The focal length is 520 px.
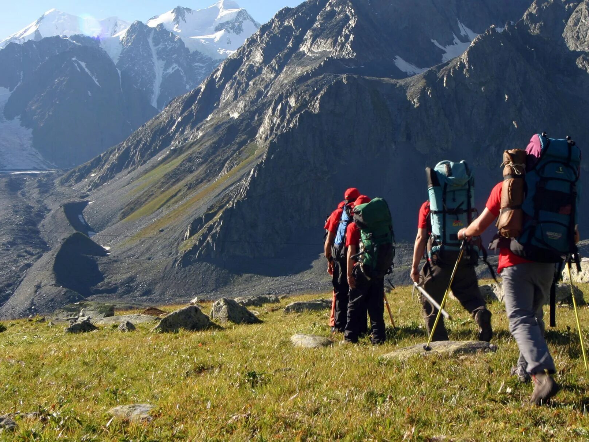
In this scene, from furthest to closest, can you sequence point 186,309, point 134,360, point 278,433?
point 186,309 → point 134,360 → point 278,433

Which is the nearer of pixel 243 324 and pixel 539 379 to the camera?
pixel 539 379

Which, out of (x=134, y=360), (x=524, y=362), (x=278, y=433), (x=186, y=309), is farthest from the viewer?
(x=186, y=309)

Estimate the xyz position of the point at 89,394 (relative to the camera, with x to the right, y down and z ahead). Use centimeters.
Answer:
(-286, 242, 727)

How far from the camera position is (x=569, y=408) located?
18.2 feet

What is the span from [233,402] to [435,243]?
505cm

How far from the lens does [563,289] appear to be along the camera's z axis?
13795mm

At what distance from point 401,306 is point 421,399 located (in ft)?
34.1

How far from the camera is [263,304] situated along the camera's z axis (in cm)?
2482

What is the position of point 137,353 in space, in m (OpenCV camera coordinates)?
(-3.07, 2.59, 10.16)

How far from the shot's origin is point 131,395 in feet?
23.0

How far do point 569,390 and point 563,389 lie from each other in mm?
69

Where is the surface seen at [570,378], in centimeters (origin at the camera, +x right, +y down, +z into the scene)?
(338, 192, 641)

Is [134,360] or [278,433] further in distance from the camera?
[134,360]

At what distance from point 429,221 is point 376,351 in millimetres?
2695

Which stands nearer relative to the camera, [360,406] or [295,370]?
[360,406]

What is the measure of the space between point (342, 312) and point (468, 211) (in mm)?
4032

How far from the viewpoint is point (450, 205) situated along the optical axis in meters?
9.31

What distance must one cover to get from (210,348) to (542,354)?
20.6 feet

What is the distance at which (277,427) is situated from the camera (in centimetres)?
544

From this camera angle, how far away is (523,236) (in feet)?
20.1

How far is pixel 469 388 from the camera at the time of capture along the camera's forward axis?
6316 millimetres

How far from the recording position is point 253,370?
7.51 m
